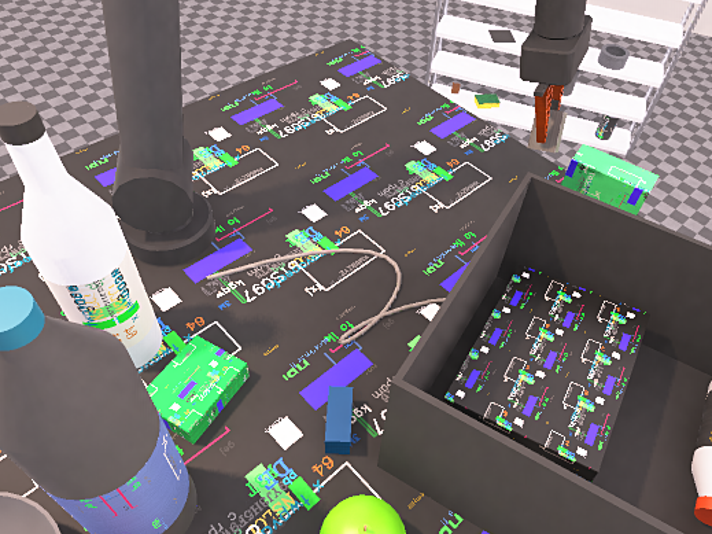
| depth reading for the block at [339, 420] (m) | 0.57 |
| the bottle at [80, 424]-the surface at [543, 522] closer to camera | bottle at [80, 424] |
| distance camera to the surface at [192, 54] (m) | 2.71 |
| the surface at [506, 530] vs the surface at [663, 531] nearer | surface at [663, 531] |
| the surface at [95, 324] to the box at [552, 369] dist (m) | 0.45 |
